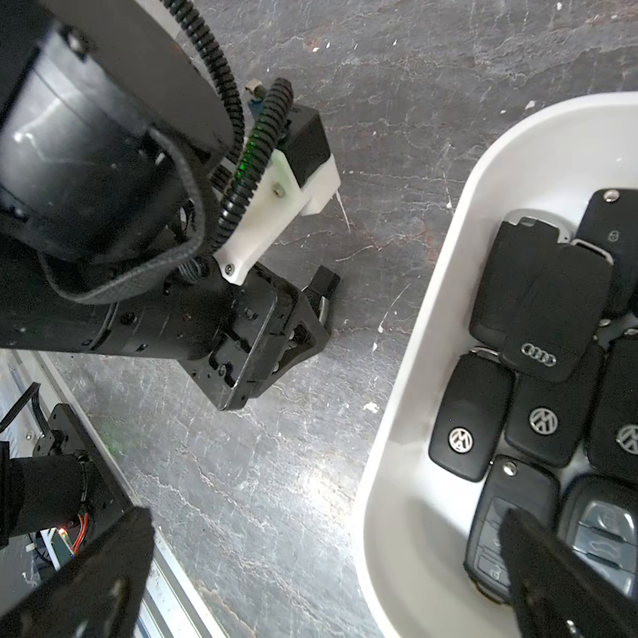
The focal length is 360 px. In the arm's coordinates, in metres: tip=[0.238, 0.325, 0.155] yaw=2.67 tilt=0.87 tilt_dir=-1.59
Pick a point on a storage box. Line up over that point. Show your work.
Storage box: pixel (420, 387)
Spot straight below the gripper: (441, 476)
Offset right in the picture ≈ 0.001 m
Offset up in the picture ≈ 0.045 m
Picture right, in the arm's axes = (cos(yaw), sin(yaw)) = (cos(2.67), sin(2.67)) = (-0.891, 0.454)
Picture up, in the arm's axes = (-sin(yaw), cos(yaw)) = (-0.454, -0.891)
Move = offset right × picture right + offset up × picture up = 0.001 × (-0.891, 0.454) + 0.045 × (-0.454, -0.891) = (-0.021, -0.040) m
Target = tip + move = (0.238, 0.325) + (-0.021, -0.040) = (0.217, 0.285) m
Distance to move = √((-0.021)² + (-0.040)²) = 0.045 m
Already lined up (within 0.02 m)? 0.045 ≥ 0.02, so no
